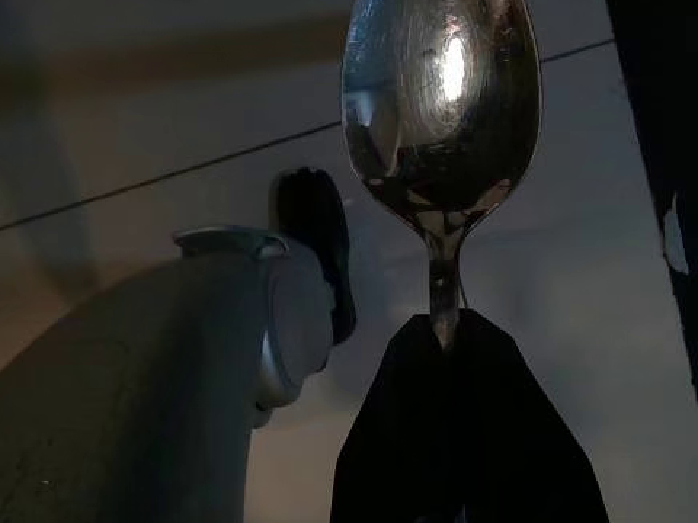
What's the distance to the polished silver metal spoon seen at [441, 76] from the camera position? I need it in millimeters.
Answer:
106
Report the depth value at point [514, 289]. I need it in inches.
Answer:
24.6
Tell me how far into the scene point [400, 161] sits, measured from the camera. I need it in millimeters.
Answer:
111
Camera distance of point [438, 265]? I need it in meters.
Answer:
0.112
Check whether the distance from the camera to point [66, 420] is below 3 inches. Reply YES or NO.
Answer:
NO.
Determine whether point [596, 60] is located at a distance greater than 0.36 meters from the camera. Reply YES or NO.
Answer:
YES.
